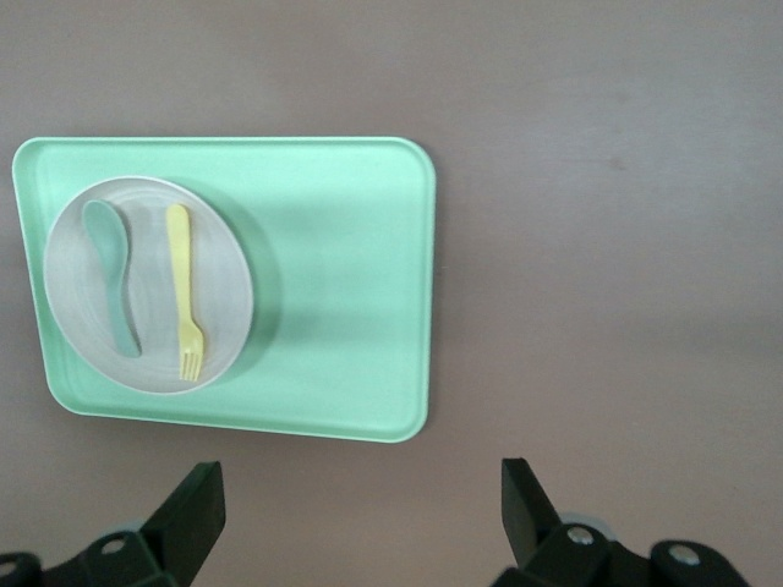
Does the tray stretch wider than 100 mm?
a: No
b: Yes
b

